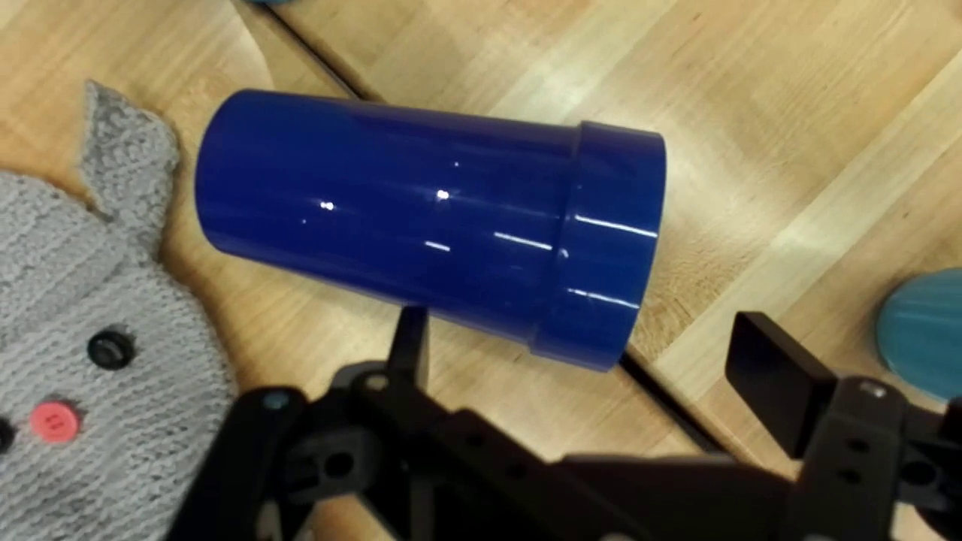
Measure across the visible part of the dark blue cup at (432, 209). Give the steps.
True span: about 15.3 cm
Edge pixels: (197, 158), (653, 257)
Span in pixels = sqrt((653 - 197)^2 + (257 - 158)^2) = 467 px
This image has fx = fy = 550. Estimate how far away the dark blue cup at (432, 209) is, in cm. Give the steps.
Depth = focal length * true span / span in pixels = 550 * 15.3 / 467 = 18.0 cm
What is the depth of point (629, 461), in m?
0.095
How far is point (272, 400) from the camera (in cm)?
10.3
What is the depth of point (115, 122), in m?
0.233
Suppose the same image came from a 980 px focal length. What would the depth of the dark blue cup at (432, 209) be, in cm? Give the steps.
Depth = focal length * true span / span in pixels = 980 * 15.3 / 467 = 32.1 cm
